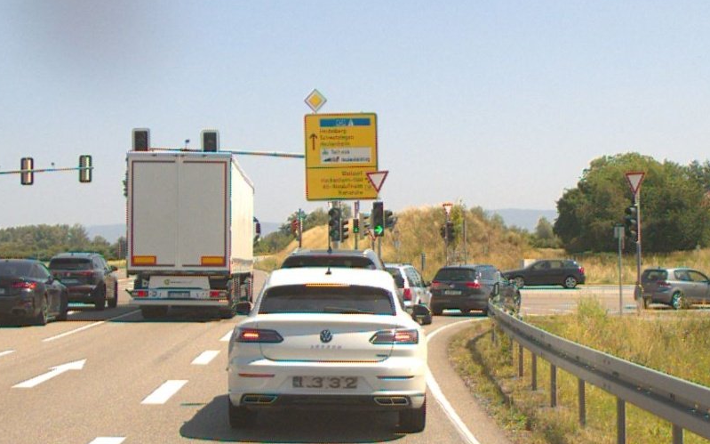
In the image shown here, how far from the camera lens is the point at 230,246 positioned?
1372 inches

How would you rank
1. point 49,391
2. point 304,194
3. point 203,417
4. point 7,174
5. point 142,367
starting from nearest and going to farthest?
point 203,417, point 49,391, point 142,367, point 304,194, point 7,174

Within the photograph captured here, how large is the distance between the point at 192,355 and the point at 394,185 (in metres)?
30.2

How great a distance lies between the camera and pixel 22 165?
74.2m

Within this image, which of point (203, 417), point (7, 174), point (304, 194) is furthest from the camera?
point (7, 174)

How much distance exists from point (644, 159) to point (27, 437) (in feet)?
121

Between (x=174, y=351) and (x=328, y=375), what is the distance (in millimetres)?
12437

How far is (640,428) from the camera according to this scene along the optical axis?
13455 mm

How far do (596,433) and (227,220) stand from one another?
22.7 m

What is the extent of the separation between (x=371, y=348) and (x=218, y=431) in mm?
1623

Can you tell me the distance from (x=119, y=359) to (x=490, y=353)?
244 inches

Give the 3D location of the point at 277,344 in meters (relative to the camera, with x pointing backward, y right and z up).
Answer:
(-12.38, -0.67, -1.01)

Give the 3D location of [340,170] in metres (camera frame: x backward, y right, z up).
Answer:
(-52.22, -0.52, 1.78)

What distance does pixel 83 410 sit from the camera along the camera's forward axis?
578 inches

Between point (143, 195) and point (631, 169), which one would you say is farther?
point (631, 169)

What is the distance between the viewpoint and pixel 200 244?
35.0 m

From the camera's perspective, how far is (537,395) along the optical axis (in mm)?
16866

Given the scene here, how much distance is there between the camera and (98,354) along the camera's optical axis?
23163 millimetres

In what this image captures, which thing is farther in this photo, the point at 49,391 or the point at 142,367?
the point at 142,367

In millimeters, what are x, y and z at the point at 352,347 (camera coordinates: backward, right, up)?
(-12310, -24, -1029)

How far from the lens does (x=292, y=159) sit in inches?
2057

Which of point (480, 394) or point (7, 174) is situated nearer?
point (480, 394)

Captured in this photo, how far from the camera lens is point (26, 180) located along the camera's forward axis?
74.2m
